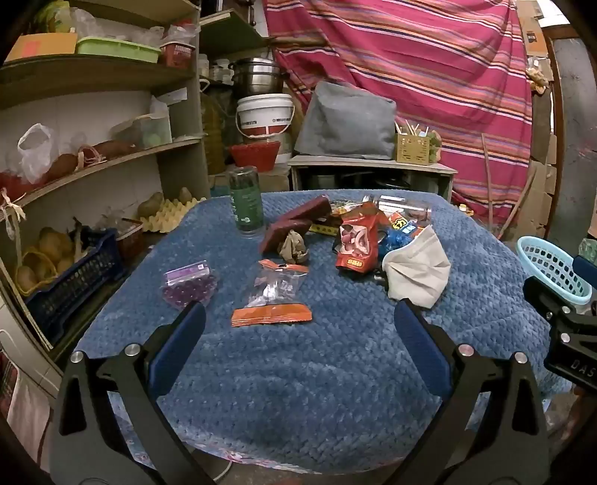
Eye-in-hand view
Which is nearer in depth, pixel (439, 359) or pixel (370, 47)?
pixel (439, 359)
80 inches — is pixel (378, 130) closer than that to the camera? Write 1 for yes and 0 for no.
1
What is the true 3D distance from pixel (175, 124) to pixel (378, 130) (inches)? Number only.
35.1
Estimate the distance that separates pixel (301, 44) and pixel (370, 47). Report lengths in inches. Number only.
15.9
How far is pixel (173, 235) from where the picture was taken (inches)? Number only.
18.2
How much farther from the viewer is pixel (301, 44) than pixel (175, 124) (inches)? Number only.
8.5
How long would a straight line from pixel (173, 235) to pixel (440, 325) be (inches)? Number only.
20.3
